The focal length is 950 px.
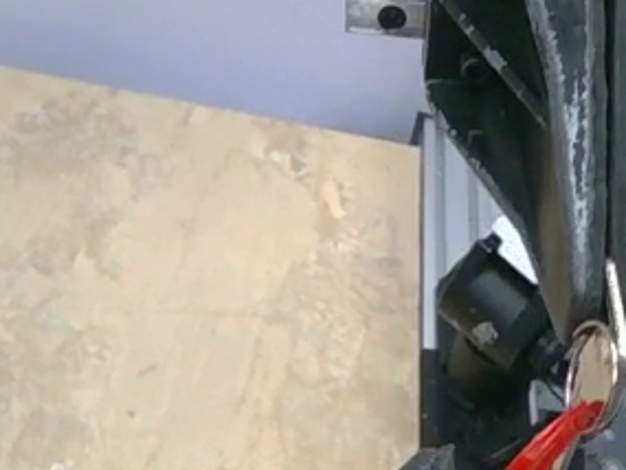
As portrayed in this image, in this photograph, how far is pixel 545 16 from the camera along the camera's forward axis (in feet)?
0.497

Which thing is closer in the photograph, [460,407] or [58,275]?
[460,407]

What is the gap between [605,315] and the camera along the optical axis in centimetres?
14.6

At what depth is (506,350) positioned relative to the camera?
604 mm

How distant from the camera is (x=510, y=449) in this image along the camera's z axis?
65.8 cm

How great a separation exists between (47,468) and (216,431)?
0.336 ft

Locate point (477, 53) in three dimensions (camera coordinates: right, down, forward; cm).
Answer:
(3.4, -3.8, 19.8)

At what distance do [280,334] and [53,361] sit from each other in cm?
15.0

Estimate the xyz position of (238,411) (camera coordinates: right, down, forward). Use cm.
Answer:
(-4.8, 12.2, 67.8)

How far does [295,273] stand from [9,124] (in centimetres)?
25.3

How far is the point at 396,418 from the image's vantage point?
68.8 cm

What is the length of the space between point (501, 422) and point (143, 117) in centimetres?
40.3

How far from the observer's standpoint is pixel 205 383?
0.690m

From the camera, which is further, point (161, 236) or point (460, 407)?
point (161, 236)

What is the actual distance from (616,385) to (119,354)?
0.585m

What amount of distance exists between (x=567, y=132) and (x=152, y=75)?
779mm

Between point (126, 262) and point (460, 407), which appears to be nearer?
point (460, 407)

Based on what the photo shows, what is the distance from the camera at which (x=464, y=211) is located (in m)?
0.831

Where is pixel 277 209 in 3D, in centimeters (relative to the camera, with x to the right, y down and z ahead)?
(-2.4, -2.0, 81.4)

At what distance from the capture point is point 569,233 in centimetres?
14.7

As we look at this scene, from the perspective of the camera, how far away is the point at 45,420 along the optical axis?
0.657m
